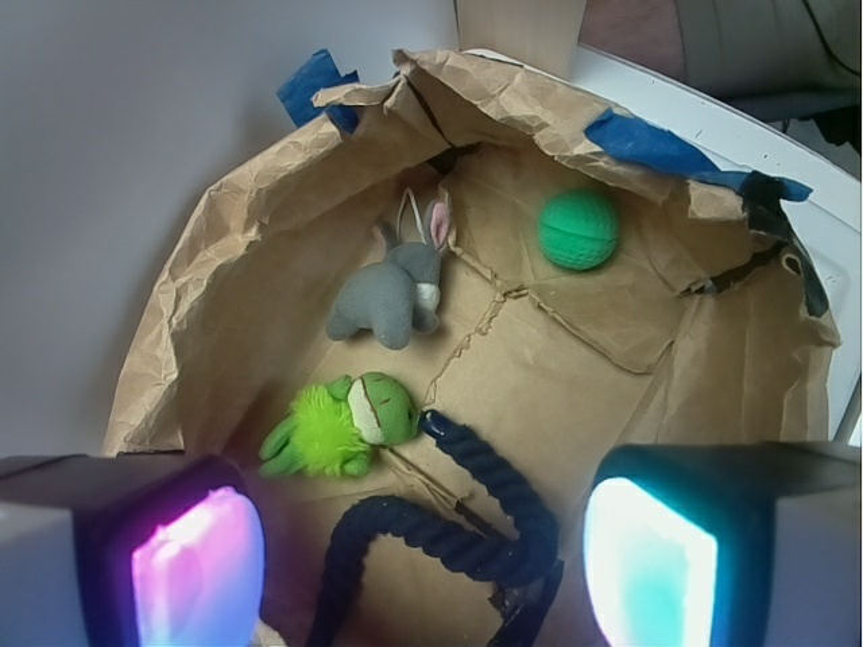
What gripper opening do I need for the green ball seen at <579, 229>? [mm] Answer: Around 38 millimeters across.
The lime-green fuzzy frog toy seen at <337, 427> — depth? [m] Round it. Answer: Depth: 0.21 meters.
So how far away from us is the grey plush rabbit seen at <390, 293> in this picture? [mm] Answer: 209 millimeters or so.
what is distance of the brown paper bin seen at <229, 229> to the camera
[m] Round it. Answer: Looks like 0.19 meters.
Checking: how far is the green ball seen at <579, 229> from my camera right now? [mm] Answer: I'd say 212 millimeters.
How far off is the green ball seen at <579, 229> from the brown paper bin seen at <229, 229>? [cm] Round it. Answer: They're about 16 centimeters apart.
